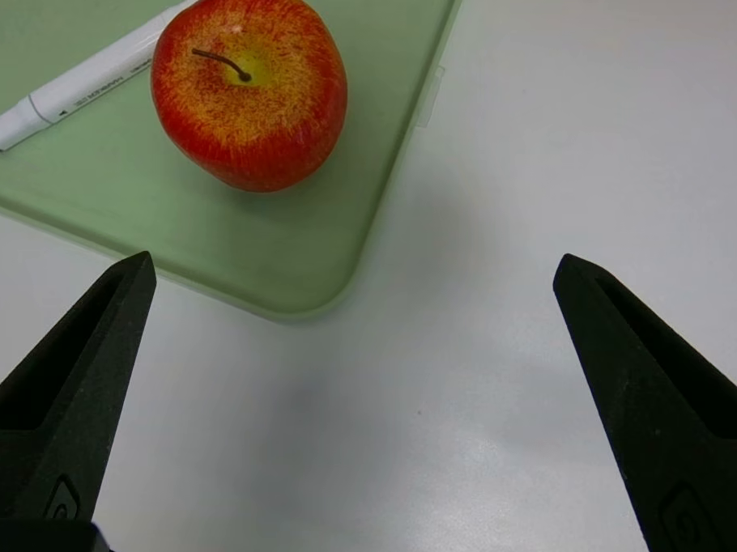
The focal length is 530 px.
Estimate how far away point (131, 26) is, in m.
0.277
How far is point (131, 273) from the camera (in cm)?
11.1
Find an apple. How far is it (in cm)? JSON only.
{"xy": [247, 65], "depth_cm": 20.0}
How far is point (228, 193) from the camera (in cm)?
26.3
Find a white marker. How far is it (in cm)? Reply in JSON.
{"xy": [121, 59], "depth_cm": 26.2}
